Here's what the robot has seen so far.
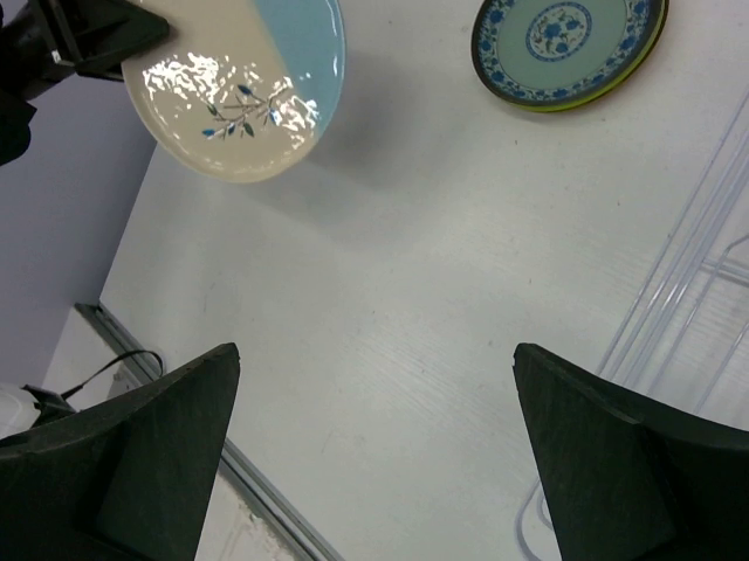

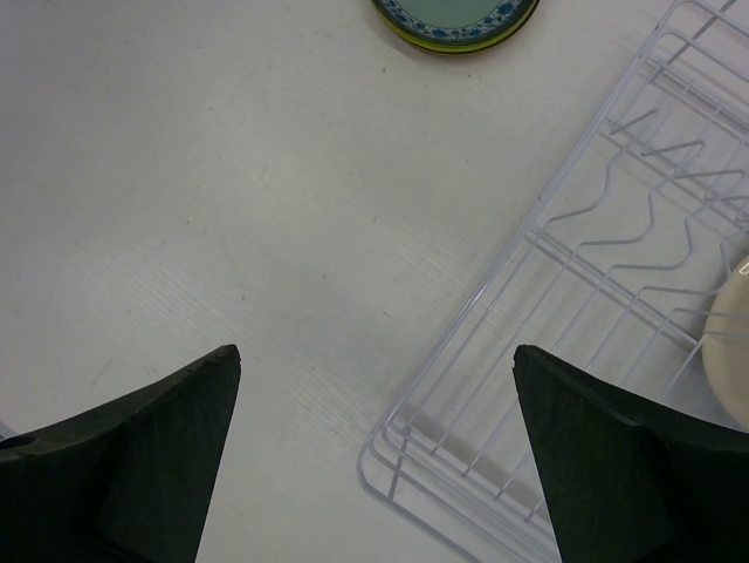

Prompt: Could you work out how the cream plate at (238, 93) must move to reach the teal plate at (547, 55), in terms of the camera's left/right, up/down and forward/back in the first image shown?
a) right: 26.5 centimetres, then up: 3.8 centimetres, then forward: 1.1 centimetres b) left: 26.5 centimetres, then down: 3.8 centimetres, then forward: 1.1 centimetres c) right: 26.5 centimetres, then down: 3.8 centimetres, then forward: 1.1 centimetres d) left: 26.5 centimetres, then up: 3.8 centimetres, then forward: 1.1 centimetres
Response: a

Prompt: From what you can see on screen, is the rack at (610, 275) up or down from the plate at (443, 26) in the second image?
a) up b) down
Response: b

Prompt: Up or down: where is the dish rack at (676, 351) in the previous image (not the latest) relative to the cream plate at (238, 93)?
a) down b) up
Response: a

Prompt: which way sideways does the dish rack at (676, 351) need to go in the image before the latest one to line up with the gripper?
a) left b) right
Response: a

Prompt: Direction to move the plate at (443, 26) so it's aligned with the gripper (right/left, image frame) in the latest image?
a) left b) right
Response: a

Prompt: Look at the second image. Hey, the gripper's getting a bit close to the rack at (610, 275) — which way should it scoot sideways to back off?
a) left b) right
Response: a

